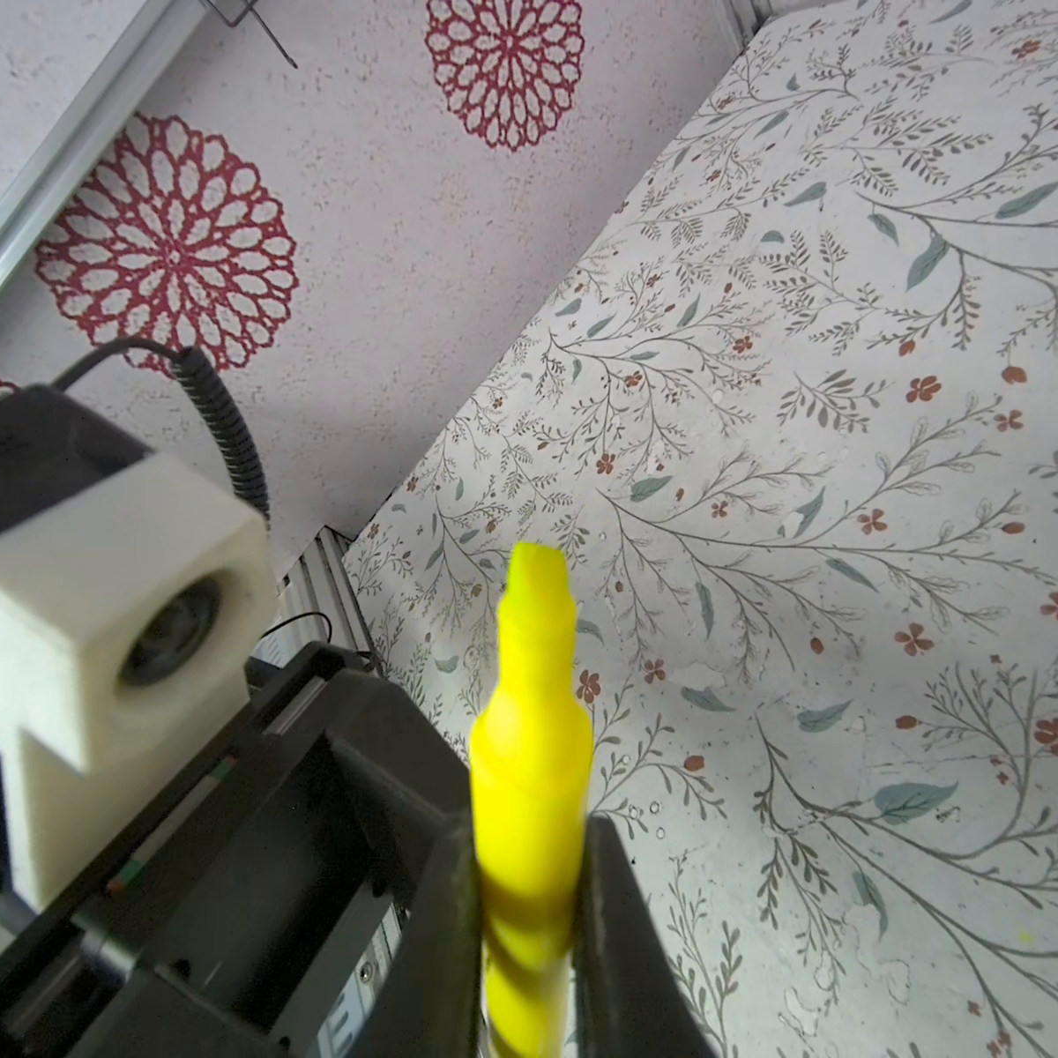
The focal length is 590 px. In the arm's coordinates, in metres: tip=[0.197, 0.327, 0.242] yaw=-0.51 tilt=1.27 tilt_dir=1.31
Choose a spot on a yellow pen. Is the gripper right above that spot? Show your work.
Yellow pen: at (532, 740)
Where the gripper would land: (883, 973)
Offset right in the picture: about 0.027 m (as if seen from straight overhead; perspective puts the point's pixel left of the landing spot)
Offset up in the picture: about 0.000 m
Picture right, in the arm's axes = (cos(yaw), sin(yaw)) = (cos(-0.51), sin(-0.51)) = (0.873, -0.488)
Picture up, in the arm's axes = (-sin(yaw), cos(yaw)) = (0.488, 0.873)
Move = offset right * picture right + offset up * picture up = 0.027 * (0.873, -0.488) + 0.000 * (0.488, 0.873) = (0.024, -0.013) m
Target = tip + move = (0.197, 0.327) + (0.024, -0.013) = (0.221, 0.314) m
Length of the move = sqrt(0.024^2 + (-0.013)^2) = 0.027 m
Lined up (within 0.02 m)? 0.027 >= 0.02, so no
